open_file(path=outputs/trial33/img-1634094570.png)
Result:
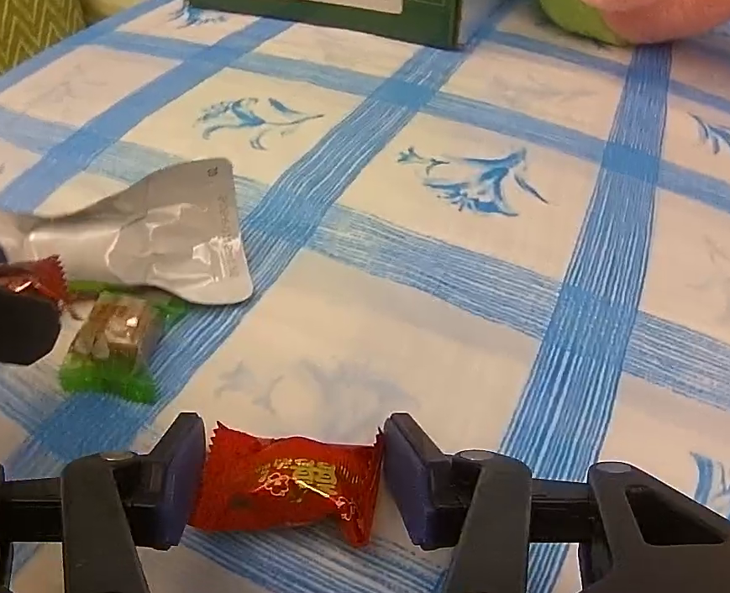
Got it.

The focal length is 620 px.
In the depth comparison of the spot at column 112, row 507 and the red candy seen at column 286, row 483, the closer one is the spot at column 112, row 507.
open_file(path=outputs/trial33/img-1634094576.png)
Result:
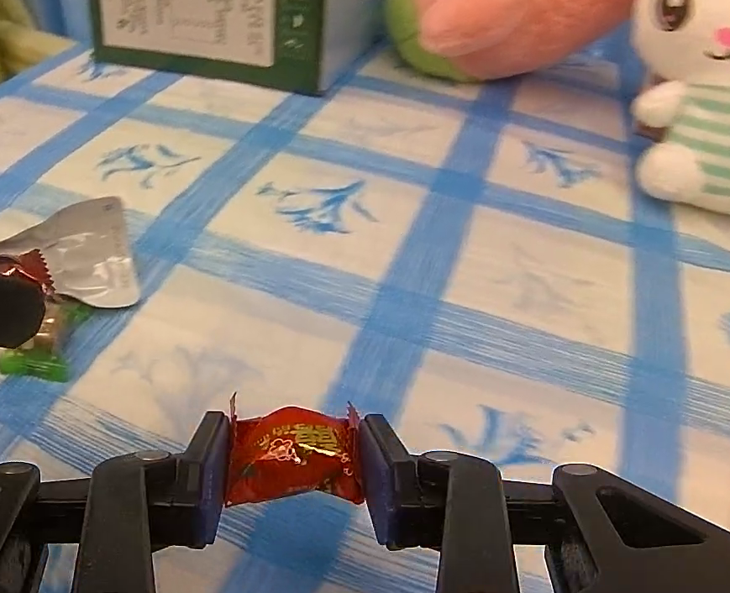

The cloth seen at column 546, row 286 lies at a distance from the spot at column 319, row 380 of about 12.0 centimetres.
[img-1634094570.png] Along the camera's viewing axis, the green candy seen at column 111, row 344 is 17.6 centimetres out.
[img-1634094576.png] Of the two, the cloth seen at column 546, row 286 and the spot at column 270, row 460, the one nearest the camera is the spot at column 270, row 460.
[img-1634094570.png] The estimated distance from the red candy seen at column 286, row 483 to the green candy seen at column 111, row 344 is 7.2 centimetres.
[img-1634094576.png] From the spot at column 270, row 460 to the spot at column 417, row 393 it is 11.8 centimetres.
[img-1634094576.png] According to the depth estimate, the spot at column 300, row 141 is 37.0 centimetres from the camera.
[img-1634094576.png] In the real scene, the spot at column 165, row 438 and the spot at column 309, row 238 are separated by 12.6 centimetres, point to point.
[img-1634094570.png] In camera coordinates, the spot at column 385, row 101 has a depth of 30.2 centimetres.
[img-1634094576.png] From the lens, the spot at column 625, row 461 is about 22.2 centimetres away.
